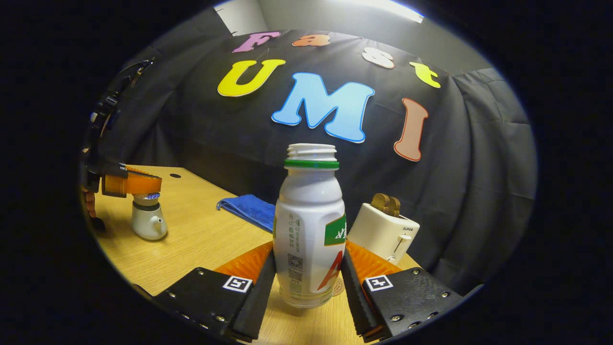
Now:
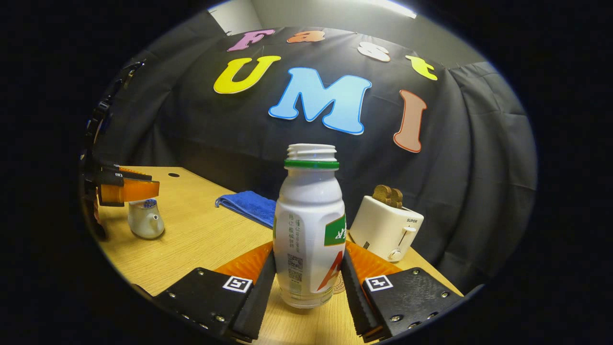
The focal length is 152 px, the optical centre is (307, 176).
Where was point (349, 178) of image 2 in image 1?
[349, 185]
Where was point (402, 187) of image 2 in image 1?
[400, 195]
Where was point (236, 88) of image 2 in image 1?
[240, 91]
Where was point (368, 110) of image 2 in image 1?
[369, 118]
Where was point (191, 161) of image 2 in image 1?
[193, 162]
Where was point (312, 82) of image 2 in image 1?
[316, 88]
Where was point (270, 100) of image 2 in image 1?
[274, 105]
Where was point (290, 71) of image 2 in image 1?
[294, 75]
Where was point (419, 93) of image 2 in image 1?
[421, 101]
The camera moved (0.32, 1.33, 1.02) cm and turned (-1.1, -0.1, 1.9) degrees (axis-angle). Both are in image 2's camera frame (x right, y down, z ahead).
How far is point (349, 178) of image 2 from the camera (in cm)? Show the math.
Same point in image 1: (349, 185)
Lens distortion: small
Corrected for the turn = (349, 185) rotated by (1.1, 0.1, -1.9) degrees = (349, 181)
Disparity in y = 181 - 178 = 3 px, too small to triangulate
Estimated depth ~ 50.7 cm
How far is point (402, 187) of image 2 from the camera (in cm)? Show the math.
Same point in image 1: (400, 195)
Lens distortion: too large to triangulate
Estimated depth ~ 49.5 cm
